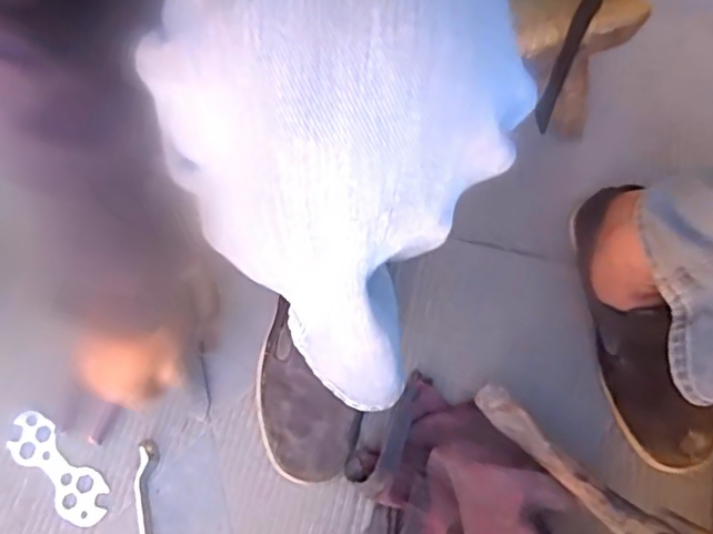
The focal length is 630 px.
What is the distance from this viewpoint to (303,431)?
55.4 centimetres

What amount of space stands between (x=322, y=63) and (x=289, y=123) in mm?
17

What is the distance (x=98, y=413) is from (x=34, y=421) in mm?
62

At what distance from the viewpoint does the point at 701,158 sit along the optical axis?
2.444ft

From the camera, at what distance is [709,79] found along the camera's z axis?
29.57 inches

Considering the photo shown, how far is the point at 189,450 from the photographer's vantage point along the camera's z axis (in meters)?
0.58

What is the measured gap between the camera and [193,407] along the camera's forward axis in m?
0.60

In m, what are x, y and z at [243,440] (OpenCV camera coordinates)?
(-0.109, 0.160, 0.589)

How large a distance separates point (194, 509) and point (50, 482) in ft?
0.46

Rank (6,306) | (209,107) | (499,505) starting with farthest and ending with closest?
(6,306) → (499,505) → (209,107)

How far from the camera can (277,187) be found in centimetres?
17.0

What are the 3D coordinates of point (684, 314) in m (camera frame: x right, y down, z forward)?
(0.239, 0.033, 0.496)

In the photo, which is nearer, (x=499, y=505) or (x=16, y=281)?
(x=499, y=505)

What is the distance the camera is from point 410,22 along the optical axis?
0.15m

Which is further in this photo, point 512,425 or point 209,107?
point 512,425

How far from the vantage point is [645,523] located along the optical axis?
0.43m

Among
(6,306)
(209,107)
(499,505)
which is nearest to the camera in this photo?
(209,107)

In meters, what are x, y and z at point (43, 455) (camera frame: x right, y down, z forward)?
(-0.295, 0.175, 0.573)

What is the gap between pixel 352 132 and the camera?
16.0 centimetres

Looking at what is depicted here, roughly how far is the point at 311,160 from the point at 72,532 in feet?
1.74

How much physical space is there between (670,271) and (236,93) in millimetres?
433

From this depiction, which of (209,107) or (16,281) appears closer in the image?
(209,107)

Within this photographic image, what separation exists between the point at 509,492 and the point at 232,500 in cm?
24.2
